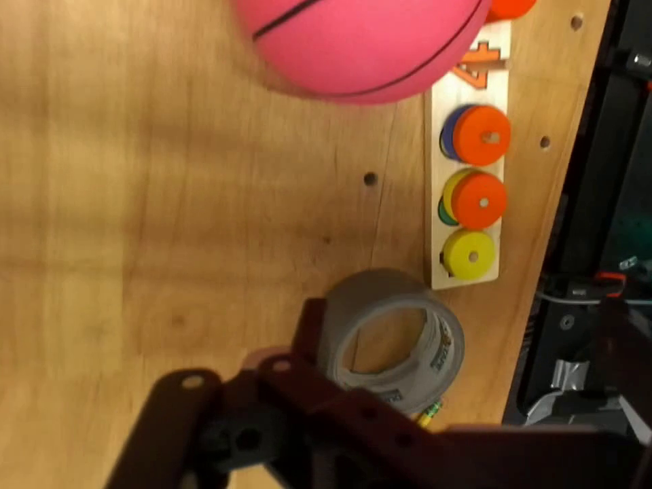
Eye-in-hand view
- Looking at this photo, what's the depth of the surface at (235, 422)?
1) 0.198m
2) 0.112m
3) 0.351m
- 2
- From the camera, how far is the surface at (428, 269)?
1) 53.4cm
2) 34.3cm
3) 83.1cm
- 2
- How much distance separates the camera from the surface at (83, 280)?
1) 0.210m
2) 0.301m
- 2
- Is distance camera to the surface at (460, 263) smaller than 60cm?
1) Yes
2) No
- 1
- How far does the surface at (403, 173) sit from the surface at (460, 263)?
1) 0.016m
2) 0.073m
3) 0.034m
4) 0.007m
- 2
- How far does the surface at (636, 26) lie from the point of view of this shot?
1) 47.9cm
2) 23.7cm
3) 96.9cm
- 1
